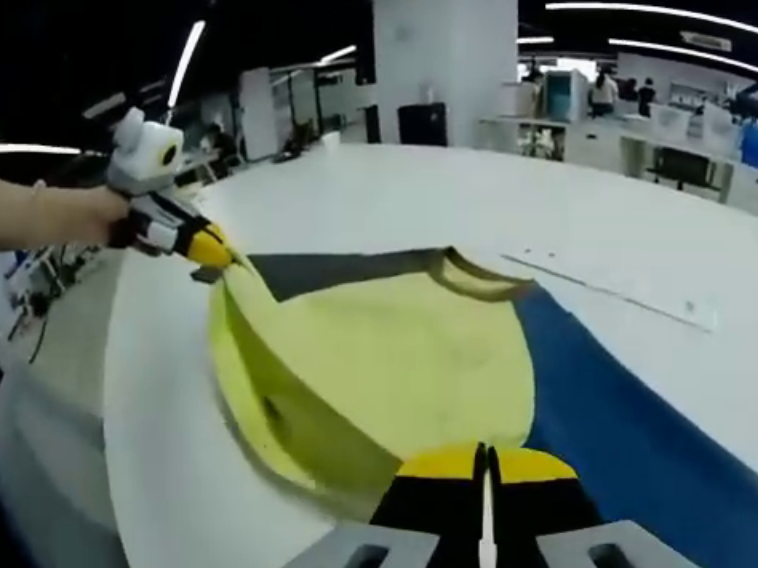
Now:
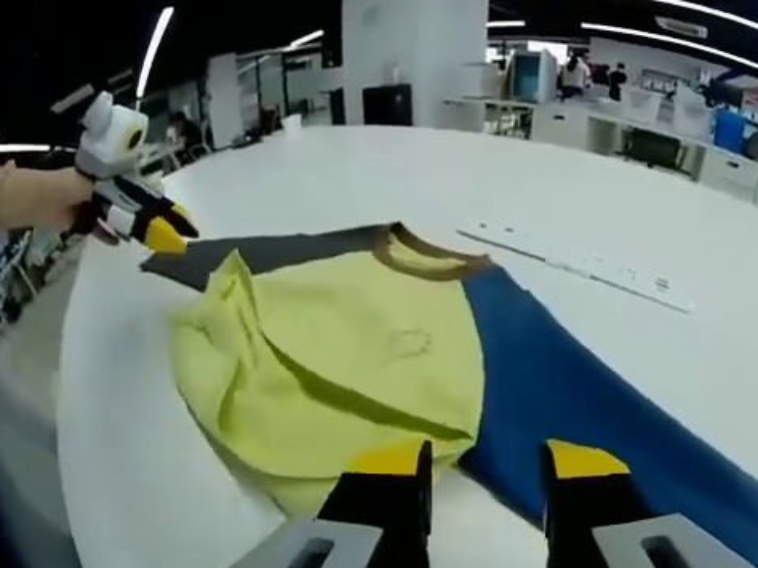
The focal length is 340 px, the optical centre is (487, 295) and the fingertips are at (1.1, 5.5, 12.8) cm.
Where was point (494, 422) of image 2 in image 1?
[545, 437]
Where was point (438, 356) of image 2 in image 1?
[494, 371]
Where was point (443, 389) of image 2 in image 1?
[499, 401]
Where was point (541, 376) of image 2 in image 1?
[584, 391]
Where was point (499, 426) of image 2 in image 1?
[550, 440]
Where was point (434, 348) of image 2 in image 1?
[489, 363]
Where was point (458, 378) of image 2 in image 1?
[509, 393]
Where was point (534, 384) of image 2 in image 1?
[579, 398]
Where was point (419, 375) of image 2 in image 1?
[477, 388]
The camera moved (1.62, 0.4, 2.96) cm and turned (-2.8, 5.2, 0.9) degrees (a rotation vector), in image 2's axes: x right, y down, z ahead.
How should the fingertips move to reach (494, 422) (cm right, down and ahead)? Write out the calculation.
In image 1: (545, 437)
Lens distortion: too large to triangulate
Depth by eye ≈ 20.0 cm
Right of the camera ≈ 0.4 cm
Down from the camera ≈ 7.9 cm
Offset = (right, down, depth) − fingertips = (0.4, 7.9, 20.0) − (1.1, 5.5, 12.8) = (-0.7, 2.4, 7.2) cm
Between the fingers? no
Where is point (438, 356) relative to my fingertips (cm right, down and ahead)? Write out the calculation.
In image 1: (494, 371)
Lens distortion: small
Corrected for the turn = (494, 371) rotated by (2.8, -5.2, -0.9) degrees = (464, 354)
Shift in x = 464 − 438 = 26 px
Pixels from centre = 464 − 487 = -23 px
Depth = (focal length × move right − pixels from centre × move ahead) / shift = (340 × 1.62 − (-23) × 2.96) / 26 = (550.8 − (-68.08)) / 26 = 618.88 / 26 = 23.8 cm
Right of the camera = (x − centre x) × depth / focal length = (438 − 487) × 23.8 / 340 = -3.4 cm
Down from the camera = (y − centre y) × depth / focal length = (356 − 295) × 23.8 / 340 = 4.3 cm
Offset = (right, down, depth) − fingertips = (-3.4, 4.3, 23.8) − (1.1, 5.5, 12.8) = (-4.5, -1.2, 11.0) cm
Between the fingers? no
